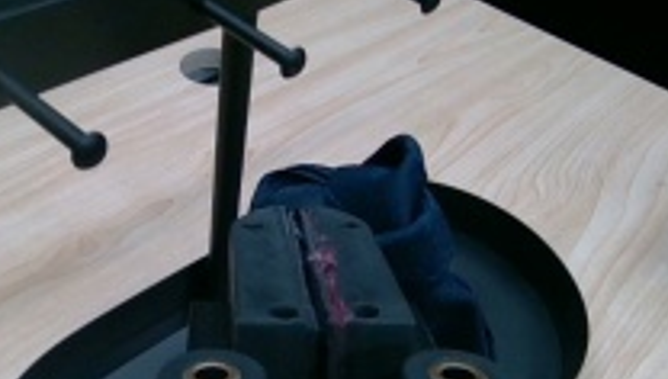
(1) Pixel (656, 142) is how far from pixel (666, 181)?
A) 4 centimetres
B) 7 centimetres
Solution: A
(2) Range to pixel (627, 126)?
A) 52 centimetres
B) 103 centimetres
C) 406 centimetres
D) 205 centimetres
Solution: A
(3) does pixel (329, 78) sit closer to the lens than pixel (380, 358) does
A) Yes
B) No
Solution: B
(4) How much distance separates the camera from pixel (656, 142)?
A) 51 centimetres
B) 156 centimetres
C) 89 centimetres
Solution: A
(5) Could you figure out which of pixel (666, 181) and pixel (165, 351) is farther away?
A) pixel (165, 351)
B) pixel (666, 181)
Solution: B
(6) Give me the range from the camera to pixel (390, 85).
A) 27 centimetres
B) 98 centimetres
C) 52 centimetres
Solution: C
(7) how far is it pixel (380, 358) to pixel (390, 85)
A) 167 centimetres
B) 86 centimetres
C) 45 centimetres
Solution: C
